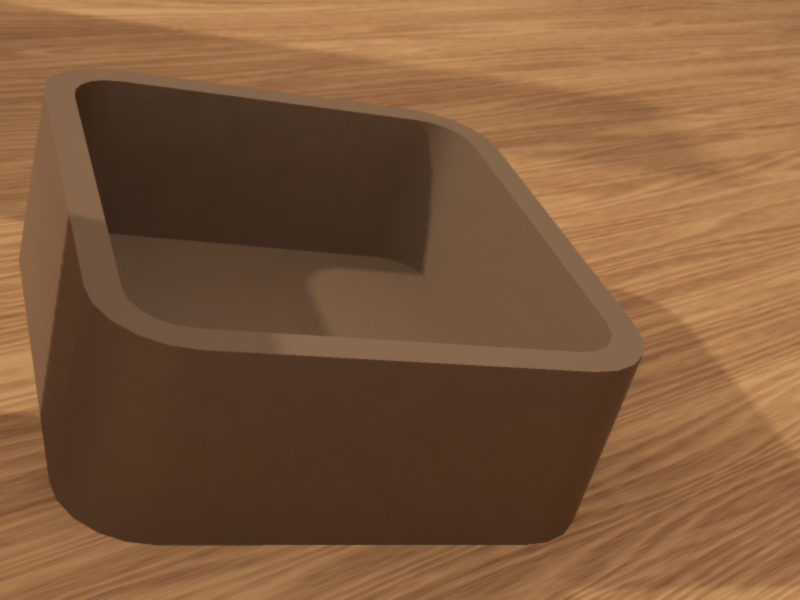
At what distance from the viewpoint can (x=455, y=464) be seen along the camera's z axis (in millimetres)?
281

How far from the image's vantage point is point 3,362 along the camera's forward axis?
0.308 m

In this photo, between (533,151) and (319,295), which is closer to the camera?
(319,295)

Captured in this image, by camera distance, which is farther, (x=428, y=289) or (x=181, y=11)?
(x=181, y=11)

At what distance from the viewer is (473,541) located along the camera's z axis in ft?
0.969

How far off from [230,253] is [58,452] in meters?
0.113

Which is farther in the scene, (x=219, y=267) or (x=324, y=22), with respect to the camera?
(x=324, y=22)

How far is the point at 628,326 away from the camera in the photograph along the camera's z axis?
300mm

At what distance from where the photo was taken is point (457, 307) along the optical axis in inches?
14.60

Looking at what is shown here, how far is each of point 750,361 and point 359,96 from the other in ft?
0.603

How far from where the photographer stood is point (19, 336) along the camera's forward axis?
31.8 cm

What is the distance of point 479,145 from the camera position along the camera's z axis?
0.369m

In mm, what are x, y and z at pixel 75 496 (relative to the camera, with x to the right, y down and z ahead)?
(-64, 39, 267)

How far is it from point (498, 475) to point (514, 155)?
0.232m

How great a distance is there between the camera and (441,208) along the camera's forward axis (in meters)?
0.382

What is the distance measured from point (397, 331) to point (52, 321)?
4.06 inches

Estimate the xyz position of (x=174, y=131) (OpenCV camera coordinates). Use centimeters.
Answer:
(-5.9, -4.4, 35.4)

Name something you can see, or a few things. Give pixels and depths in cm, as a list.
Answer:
- tray (315, 261): 38.2 cm
